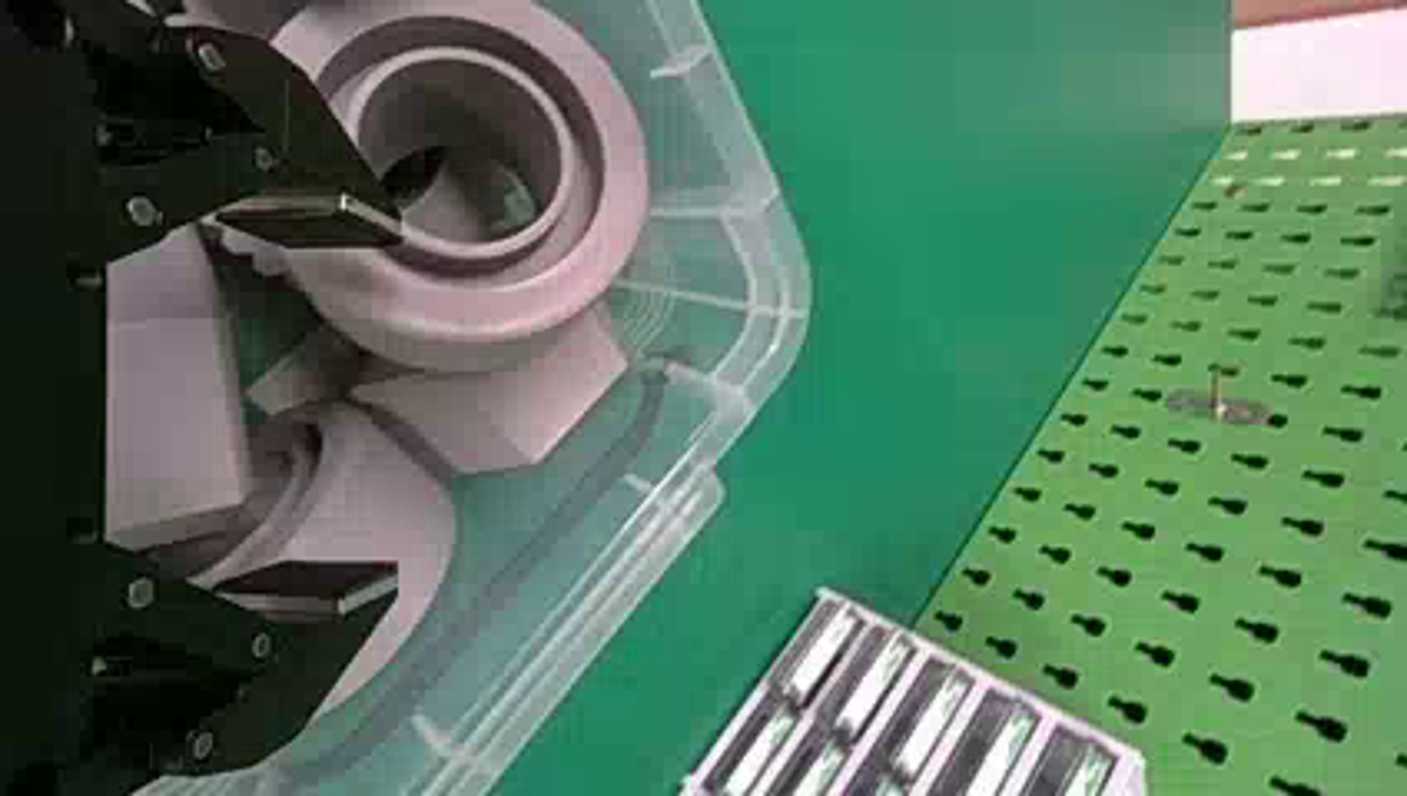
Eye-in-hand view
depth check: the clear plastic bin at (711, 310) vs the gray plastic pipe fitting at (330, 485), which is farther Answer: Of the clear plastic bin at (711, 310) and the gray plastic pipe fitting at (330, 485), the camera is farther from the clear plastic bin.
